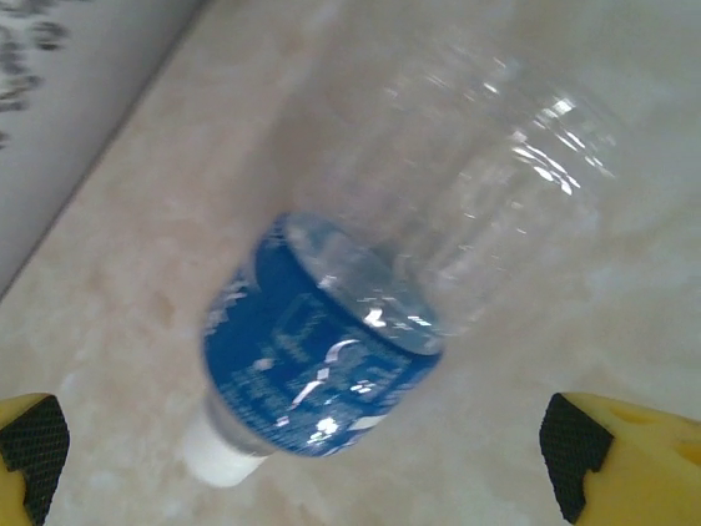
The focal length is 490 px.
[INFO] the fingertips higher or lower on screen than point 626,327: lower
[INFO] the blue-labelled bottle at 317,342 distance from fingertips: 3 cm
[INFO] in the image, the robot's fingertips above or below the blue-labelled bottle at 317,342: below
